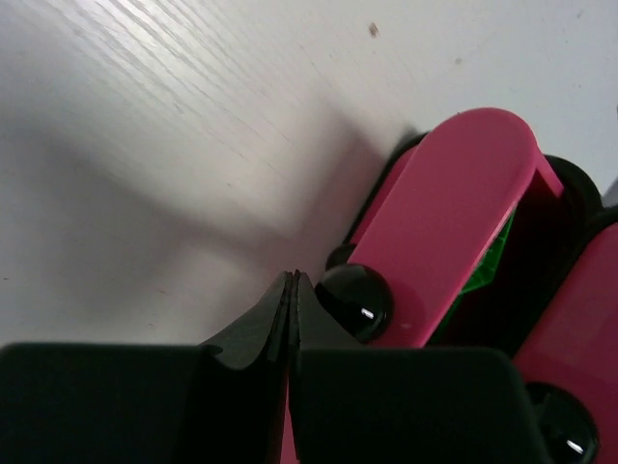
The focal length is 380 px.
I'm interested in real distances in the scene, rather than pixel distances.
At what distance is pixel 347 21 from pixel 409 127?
0.079m

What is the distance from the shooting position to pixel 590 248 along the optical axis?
0.488 feet

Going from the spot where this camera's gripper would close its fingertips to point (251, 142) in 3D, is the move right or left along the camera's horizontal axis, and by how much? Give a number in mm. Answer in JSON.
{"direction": "left", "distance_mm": 23}

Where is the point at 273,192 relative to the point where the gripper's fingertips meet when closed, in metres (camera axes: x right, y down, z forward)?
(-0.014, -0.042, 0.063)

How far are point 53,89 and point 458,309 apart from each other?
19.8 centimetres

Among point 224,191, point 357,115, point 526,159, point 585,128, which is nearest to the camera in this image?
point 526,159

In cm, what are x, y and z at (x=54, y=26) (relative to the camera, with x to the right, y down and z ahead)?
(-9.2, -7.7, 13.6)

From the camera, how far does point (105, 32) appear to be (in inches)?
5.67

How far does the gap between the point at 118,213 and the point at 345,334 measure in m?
0.136

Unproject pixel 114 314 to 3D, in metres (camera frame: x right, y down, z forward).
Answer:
(-0.101, 0.040, 0.194)

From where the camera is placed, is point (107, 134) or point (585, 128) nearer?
point (107, 134)

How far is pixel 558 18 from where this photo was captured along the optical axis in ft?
0.898

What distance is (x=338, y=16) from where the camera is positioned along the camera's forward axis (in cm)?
18.9

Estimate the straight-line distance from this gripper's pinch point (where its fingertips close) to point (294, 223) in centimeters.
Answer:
8.3

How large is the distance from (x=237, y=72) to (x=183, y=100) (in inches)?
1.10

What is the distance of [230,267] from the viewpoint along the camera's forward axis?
219mm

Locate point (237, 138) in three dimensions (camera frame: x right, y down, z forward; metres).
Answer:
(-0.036, -0.049, 0.189)

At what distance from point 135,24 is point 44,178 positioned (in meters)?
0.072

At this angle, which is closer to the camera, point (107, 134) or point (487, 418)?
point (487, 418)

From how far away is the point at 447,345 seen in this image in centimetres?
18.2

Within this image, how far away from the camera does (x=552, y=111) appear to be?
31.9 centimetres

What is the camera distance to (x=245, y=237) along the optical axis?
0.216 metres

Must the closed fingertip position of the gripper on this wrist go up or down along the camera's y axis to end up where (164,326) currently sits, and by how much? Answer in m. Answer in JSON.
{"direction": "down", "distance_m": 0.033}

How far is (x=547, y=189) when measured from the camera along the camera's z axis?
0.158 m

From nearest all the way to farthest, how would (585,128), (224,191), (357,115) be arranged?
(224,191)
(357,115)
(585,128)

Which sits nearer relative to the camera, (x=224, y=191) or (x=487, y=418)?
(x=487, y=418)

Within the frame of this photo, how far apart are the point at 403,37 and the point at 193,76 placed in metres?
0.122
